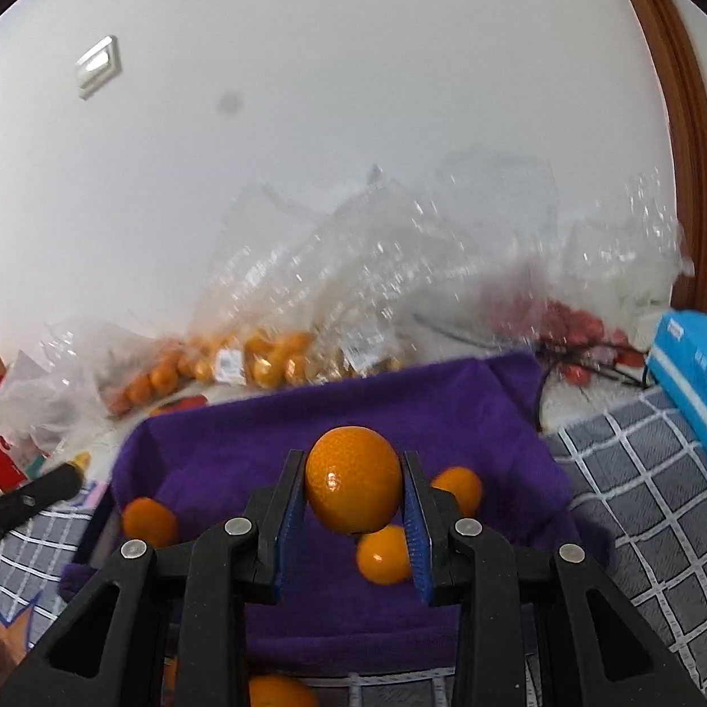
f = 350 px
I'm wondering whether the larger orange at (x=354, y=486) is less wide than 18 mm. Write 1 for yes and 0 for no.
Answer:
0
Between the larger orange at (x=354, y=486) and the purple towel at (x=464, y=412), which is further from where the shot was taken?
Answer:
purple towel
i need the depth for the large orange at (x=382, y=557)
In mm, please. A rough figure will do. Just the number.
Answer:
160
